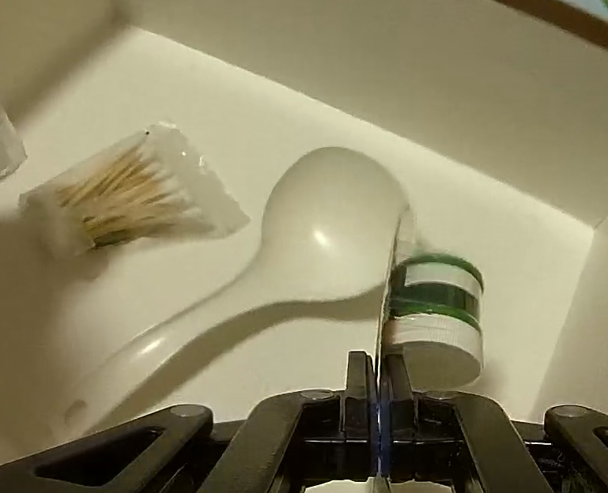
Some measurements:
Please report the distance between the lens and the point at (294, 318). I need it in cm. Roughly 26.0 centimeters.
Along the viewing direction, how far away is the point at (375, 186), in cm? It's about 25.6 centimeters away.
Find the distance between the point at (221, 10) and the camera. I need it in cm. Depth: 31.2 centimeters.
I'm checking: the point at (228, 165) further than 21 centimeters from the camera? yes
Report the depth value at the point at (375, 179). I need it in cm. Estimated at 25.7 centimeters.
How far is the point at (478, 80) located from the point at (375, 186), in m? roughly 0.070 meters
